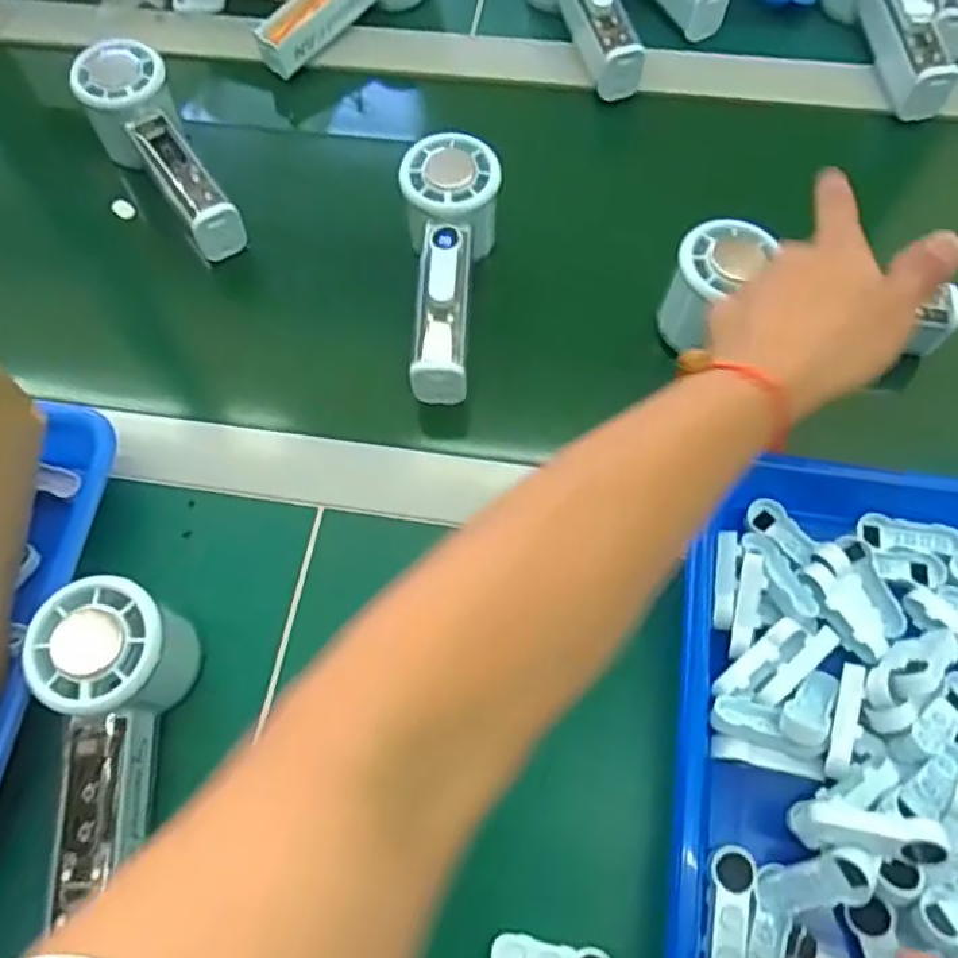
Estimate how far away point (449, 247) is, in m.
0.44
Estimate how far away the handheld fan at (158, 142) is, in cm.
51.0
